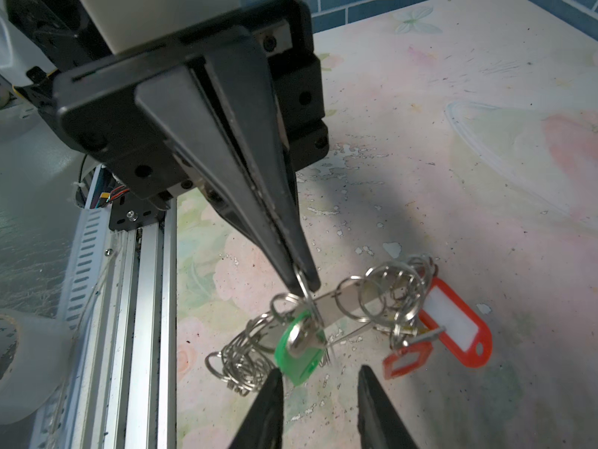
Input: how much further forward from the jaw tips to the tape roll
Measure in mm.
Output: 109 millimetres
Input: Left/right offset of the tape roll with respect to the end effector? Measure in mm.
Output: 272 millimetres to the left
